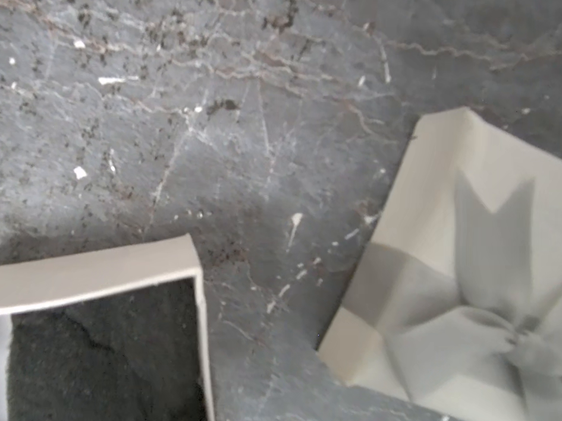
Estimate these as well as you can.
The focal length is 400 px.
how far is the lid near (x=502, y=323) from the table near (x=68, y=53) in real life
(Unit: cm) Number only.
13.3

Let me know the depth of the surface at (x=56, y=124). (Unit: cm) Number only.
10.2

Can you tell if the lid near (x=502, y=323) is closer to the camera than the surface at (x=3, y=272)?
no

Is distance camera to the table near (x=68, y=53) smaller than 4 centimetres?
no

Along the viewing direction, how far away is the dark foam near (x=68, y=411) (cm)? Number only.
10.5

So how far away from us is the surface at (x=502, y=307) in this picture (cm)? Number only.
12.1

Depth of the surface at (x=351, y=408) from the viewer (cm)? Number only.
14.0

From the camera, how far is the surface at (x=437, y=212) (cm)? Number only.
11.6

